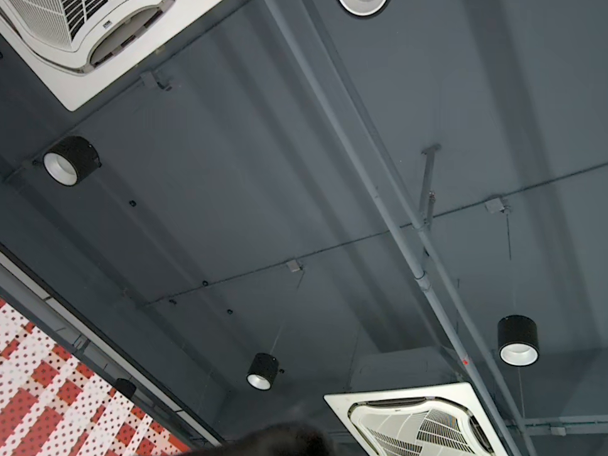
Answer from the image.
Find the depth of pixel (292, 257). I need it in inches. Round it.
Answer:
127
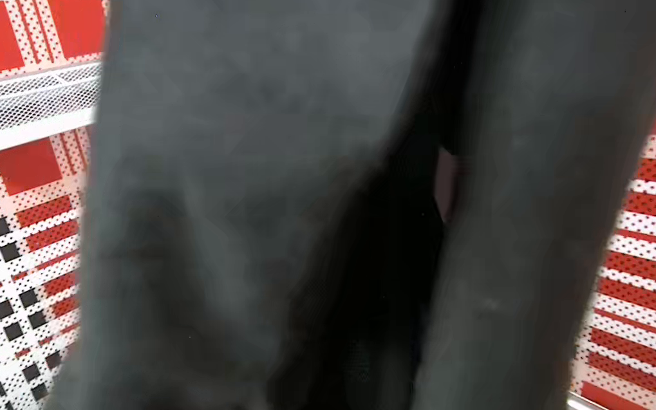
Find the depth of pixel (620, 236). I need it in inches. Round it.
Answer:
20
